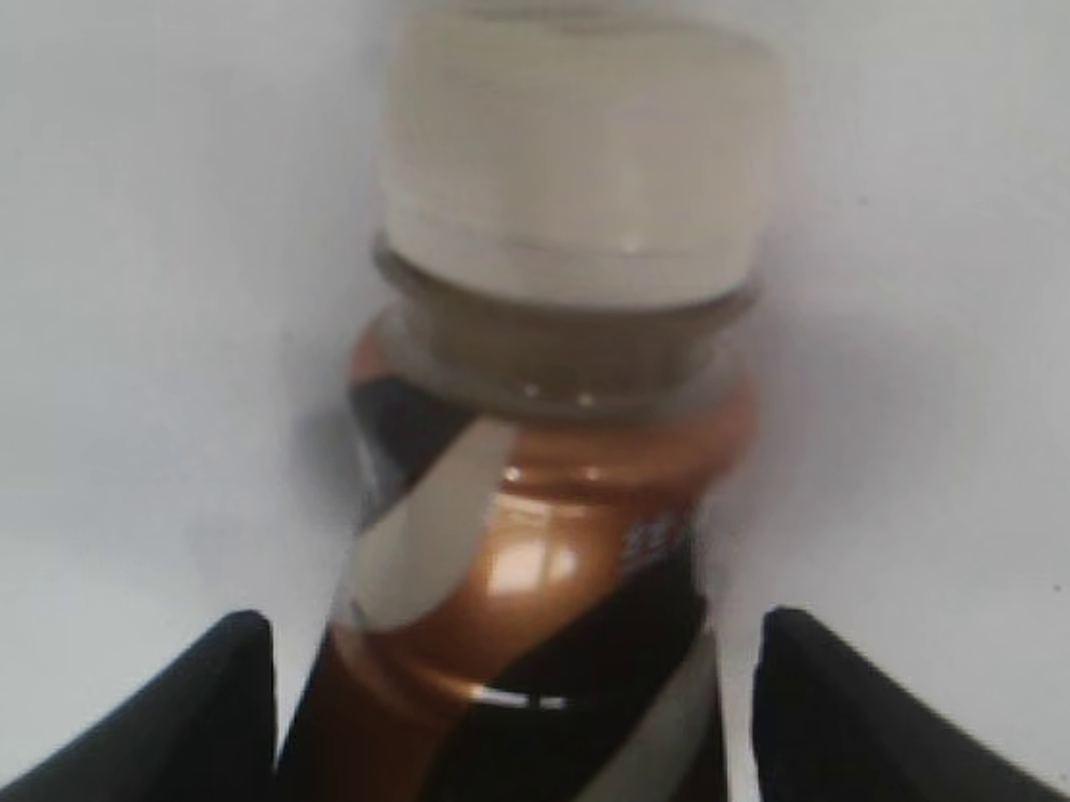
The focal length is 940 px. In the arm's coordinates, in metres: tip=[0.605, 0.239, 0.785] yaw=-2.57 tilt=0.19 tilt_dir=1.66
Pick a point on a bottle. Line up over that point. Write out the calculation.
Bottle: pixel (505, 758)
Spot straight below the gripper: (527, 583)
Error right in the picture ≈ 0.000 m
Error up in the picture ≈ 0.021 m, after correcting for the viewing angle (in raw pixels, the point is below the landing spot)
Picture right, in the arm's axes = (cos(yaw), sin(yaw)) = (cos(-2.57), sin(-2.57)) = (-0.841, -0.541)
Picture up, in the arm's axes = (-sin(yaw), cos(yaw)) = (0.541, -0.841)
Move = error right × picture right + error up × picture up = 0.000 × (-0.841, -0.541) + 0.021 × (0.541, -0.841) = (0.011, -0.018) m
New position = tip + move = (0.605, 0.239) + (0.011, -0.018) = (0.616, 0.221) m
Length of the move = √(0.011² + (-0.018)²) = 0.021 m
Lined up already (within 0.02 m)? 0.021 ≥ 0.02, so no
